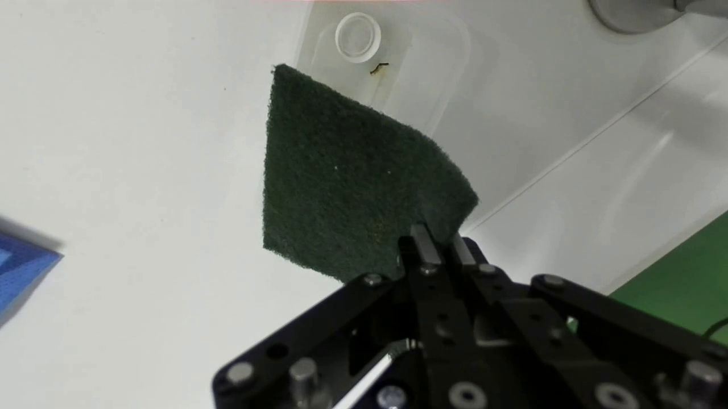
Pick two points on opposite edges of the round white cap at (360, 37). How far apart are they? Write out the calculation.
Physical size ≈ 3.4 cm
Opposite edges: (335, 37), (381, 37)
Apparent size = 381 − 335 = 46 px
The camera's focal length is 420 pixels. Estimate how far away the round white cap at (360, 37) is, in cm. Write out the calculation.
Distance from the camera = focal length × physical size ÷ apparent size = 420 × 3.4 ÷ 46 = 31.0 cm
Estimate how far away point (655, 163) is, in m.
0.452
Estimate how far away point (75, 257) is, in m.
0.321
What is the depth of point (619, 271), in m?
0.421
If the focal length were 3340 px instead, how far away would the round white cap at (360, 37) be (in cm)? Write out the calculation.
Distance from the camera = focal length × physical size ÷ apparent size = 3340 × 3.4 ÷ 46 = 246.9 cm
